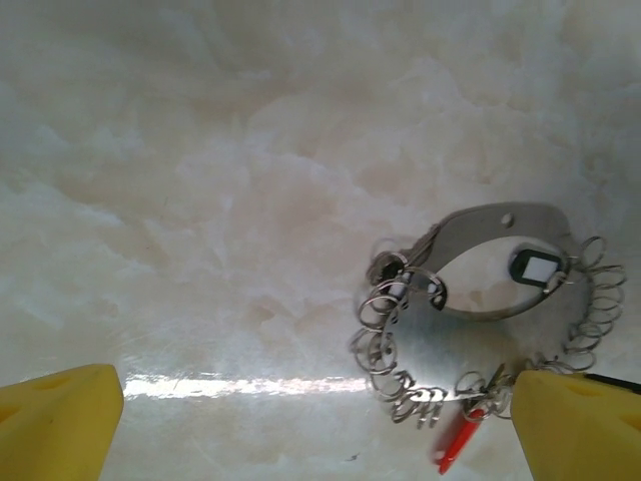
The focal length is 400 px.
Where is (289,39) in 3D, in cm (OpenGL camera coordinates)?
(-1.0, 8.9, -17.0)

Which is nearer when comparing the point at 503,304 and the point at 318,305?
the point at 318,305

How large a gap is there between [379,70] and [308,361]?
0.149m

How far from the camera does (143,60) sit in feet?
0.498

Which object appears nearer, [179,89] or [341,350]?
[179,89]

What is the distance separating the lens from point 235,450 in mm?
200

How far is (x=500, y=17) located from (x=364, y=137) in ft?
0.335

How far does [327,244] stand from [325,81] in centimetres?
7.6

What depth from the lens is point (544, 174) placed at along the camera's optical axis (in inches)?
9.47

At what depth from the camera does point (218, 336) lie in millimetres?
185

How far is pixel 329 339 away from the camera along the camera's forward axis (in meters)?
0.207

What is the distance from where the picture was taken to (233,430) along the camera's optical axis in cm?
19.7

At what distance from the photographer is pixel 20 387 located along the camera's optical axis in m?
0.078

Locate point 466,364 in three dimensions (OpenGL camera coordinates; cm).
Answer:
(9.6, -7.6, -24.7)

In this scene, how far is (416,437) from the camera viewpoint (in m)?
0.244

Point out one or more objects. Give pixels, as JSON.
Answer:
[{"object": "keyring", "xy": [481, 301]}]

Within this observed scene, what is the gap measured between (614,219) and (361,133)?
208 millimetres

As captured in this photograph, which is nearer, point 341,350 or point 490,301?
point 341,350
